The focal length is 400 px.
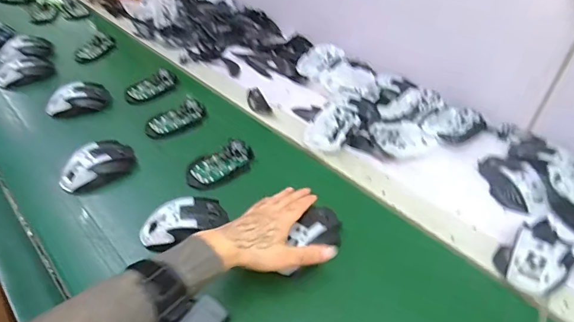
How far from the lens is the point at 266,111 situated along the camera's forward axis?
0.763 meters

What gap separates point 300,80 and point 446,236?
44.9 centimetres

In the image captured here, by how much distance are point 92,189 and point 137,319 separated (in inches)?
13.16

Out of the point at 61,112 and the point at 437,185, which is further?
the point at 61,112

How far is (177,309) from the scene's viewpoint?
1.198 ft

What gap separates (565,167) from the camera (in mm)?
599

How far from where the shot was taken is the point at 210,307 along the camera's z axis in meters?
0.366

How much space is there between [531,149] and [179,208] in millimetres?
549

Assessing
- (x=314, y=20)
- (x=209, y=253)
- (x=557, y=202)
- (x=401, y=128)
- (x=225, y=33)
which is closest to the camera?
(x=209, y=253)

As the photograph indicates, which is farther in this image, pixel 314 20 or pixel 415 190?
pixel 314 20

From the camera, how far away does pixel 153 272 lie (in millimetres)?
365

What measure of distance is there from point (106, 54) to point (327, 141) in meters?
0.615

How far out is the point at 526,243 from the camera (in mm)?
491

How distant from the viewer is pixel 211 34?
38.45 inches

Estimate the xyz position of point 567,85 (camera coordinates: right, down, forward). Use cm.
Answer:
(41.6, -11.1, 61.2)

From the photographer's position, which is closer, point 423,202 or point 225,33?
point 423,202

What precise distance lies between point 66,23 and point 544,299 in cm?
122.5

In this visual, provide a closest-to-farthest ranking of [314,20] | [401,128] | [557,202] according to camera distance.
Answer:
[557,202] → [401,128] → [314,20]

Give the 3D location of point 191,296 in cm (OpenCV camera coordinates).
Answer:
(-9.4, 13.3, 37.9)

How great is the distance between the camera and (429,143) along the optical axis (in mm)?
675

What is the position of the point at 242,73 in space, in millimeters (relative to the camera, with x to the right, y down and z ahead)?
(-99, -190, 872)

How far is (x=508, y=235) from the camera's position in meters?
0.534

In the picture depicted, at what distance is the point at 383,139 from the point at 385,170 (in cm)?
5.1
